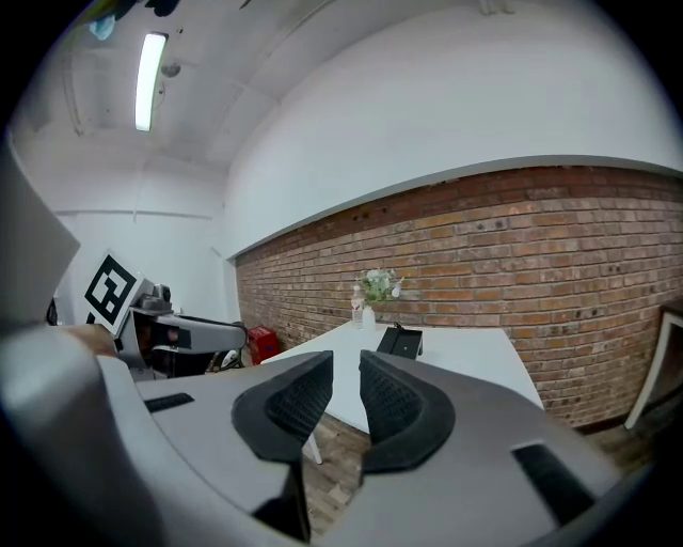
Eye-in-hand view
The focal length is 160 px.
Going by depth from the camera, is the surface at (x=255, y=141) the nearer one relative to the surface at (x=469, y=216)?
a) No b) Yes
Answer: a)
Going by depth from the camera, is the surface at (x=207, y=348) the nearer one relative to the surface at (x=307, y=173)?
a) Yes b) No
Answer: a)
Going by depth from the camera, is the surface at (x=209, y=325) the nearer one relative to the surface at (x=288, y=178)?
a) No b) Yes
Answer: b)
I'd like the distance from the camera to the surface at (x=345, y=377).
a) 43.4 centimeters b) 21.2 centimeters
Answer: a)
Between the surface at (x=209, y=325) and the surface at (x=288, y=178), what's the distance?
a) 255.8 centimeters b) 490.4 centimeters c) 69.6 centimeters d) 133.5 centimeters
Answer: d)
